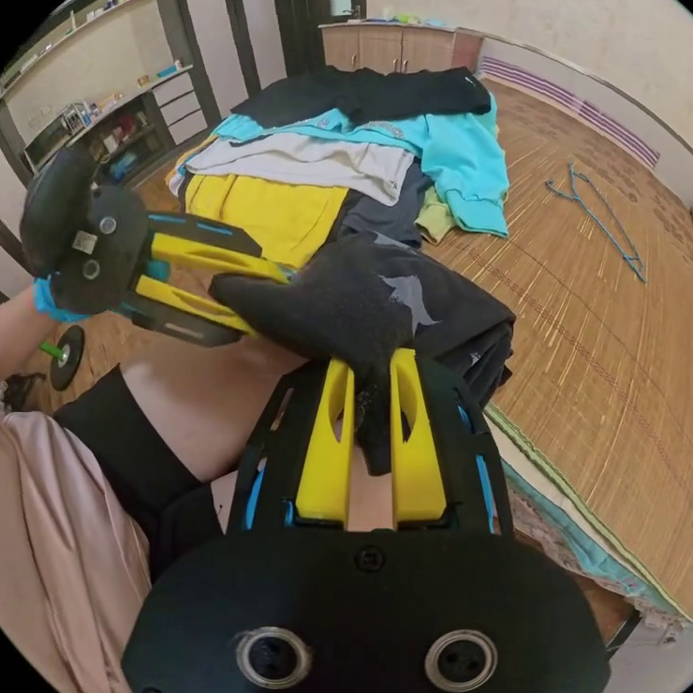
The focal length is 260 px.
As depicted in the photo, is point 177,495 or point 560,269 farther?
point 560,269

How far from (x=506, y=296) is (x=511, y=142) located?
652 mm

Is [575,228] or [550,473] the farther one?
[575,228]

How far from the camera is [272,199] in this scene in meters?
0.40

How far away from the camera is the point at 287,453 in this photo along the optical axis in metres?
0.07

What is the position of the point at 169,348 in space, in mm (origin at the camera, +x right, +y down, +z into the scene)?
(-208, 2, 270)

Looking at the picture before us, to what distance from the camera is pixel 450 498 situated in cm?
5.7

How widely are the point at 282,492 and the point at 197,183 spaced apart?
67.7 centimetres

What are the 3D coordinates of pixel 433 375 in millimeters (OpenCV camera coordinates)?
(33, 11, 96)

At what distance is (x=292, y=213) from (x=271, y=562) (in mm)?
432

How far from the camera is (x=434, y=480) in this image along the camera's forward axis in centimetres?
6.3

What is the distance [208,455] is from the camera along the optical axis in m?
0.26

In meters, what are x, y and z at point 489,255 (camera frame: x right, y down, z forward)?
(0.222, -0.145, 0.360)

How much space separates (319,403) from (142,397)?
0.27 metres

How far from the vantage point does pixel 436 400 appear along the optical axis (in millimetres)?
86

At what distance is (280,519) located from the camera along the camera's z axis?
5.6cm

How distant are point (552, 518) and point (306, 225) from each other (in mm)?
554

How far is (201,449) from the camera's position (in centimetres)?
25.5

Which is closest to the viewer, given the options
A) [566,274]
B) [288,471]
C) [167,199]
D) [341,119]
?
[288,471]

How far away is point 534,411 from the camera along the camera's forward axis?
264mm

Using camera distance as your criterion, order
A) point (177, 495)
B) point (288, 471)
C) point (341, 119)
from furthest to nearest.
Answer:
point (341, 119) > point (177, 495) > point (288, 471)

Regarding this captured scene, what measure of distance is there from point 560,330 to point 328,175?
0.44 metres

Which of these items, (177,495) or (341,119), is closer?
(177,495)
